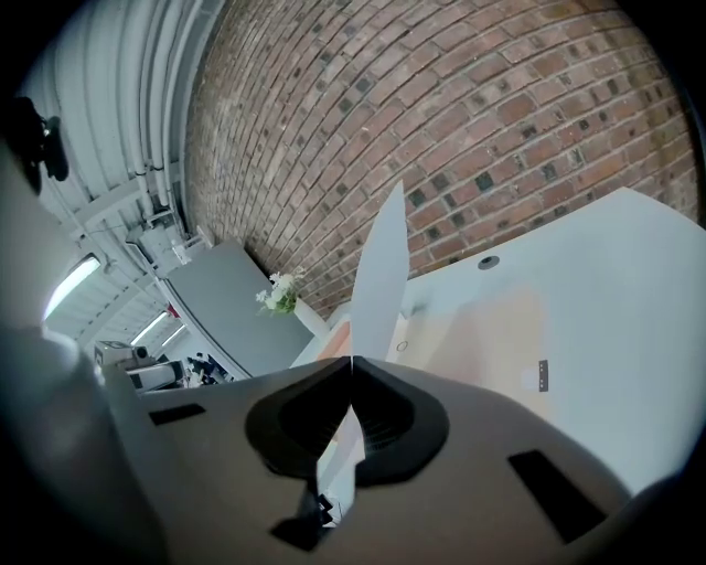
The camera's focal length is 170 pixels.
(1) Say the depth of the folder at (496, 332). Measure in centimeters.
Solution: 21.3 cm
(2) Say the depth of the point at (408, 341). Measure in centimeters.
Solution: 35.2 cm
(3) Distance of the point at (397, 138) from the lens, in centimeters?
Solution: 37.0 cm
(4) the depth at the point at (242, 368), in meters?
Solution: 0.755 m
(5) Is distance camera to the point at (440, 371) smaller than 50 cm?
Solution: yes
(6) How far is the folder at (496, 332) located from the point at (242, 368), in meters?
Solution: 1.094 m
